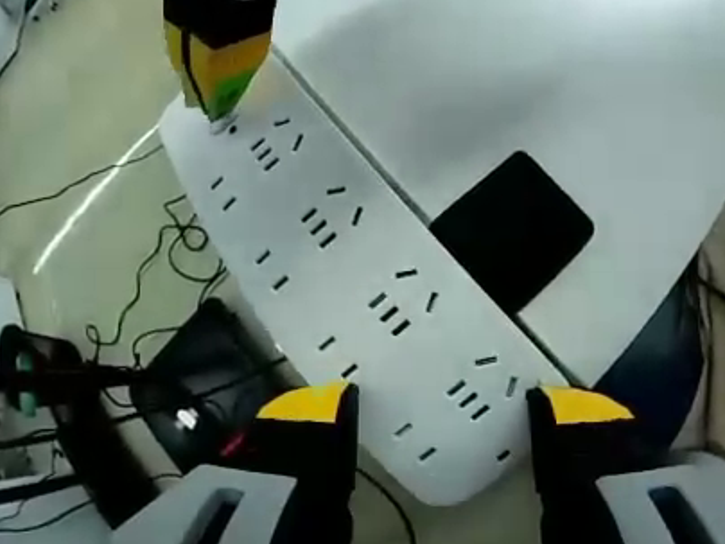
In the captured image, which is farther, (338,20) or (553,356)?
(338,20)

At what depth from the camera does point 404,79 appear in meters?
0.16

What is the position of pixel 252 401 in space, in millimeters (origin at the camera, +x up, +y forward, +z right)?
(-313, 849, -273)

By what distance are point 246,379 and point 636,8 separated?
0.94 metres

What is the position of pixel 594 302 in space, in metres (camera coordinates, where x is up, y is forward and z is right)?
(-0.015, 0.134, 0.094)

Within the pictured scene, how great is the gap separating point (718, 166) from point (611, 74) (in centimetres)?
8.2

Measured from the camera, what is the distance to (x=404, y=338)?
0.13 meters

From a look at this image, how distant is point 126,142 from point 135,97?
0.20 m

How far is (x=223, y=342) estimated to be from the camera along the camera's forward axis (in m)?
0.88

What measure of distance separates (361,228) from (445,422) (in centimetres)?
7.6

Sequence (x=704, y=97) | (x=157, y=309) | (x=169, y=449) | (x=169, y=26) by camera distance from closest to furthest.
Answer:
(x=169, y=26) → (x=704, y=97) → (x=169, y=449) → (x=157, y=309)

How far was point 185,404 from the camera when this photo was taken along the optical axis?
858 millimetres

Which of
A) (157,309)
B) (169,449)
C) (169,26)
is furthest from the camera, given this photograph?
(157,309)

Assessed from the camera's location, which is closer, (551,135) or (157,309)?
(551,135)

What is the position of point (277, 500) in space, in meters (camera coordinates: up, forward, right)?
(-0.044, 0.062, -0.018)

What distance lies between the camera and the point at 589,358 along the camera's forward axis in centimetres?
13.1

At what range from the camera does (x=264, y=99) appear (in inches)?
6.12

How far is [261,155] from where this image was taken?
151mm

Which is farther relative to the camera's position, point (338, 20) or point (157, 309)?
point (157, 309)

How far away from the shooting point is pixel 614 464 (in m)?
0.06

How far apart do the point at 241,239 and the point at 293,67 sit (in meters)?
0.09

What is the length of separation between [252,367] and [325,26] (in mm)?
809

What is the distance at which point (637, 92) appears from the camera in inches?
5.59
